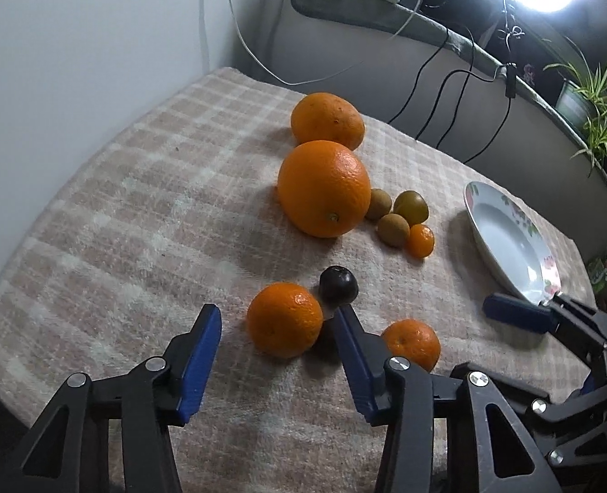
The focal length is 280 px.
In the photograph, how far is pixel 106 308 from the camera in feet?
0.404

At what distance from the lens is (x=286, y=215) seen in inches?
7.27

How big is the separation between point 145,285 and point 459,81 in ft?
1.899

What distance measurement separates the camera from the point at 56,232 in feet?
0.442

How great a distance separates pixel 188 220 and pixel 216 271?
4.5 cm

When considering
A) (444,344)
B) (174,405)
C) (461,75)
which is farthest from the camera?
(461,75)

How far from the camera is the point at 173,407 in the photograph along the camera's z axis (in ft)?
0.200

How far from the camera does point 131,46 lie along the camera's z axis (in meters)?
0.168

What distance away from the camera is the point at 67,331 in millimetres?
107

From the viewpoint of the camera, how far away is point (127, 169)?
0.609 ft

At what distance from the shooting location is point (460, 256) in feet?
0.791

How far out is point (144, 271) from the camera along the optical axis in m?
0.143

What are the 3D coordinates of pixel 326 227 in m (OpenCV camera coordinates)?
(0.015, -0.012, 0.173)

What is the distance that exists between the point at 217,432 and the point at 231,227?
128 millimetres

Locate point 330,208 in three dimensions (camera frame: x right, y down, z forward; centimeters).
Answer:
(1.6, -2.3, 16.5)

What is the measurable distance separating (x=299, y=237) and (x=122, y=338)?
0.131m

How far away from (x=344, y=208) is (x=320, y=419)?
0.122m

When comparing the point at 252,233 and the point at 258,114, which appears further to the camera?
the point at 258,114

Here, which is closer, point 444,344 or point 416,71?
point 444,344

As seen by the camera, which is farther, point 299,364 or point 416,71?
point 416,71

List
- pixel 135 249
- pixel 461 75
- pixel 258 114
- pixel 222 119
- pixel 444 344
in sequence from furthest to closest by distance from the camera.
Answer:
pixel 461 75, pixel 258 114, pixel 222 119, pixel 444 344, pixel 135 249

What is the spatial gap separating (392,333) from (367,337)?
0.192 feet

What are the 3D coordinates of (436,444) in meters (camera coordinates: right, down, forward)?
(0.084, 0.120, 0.122)
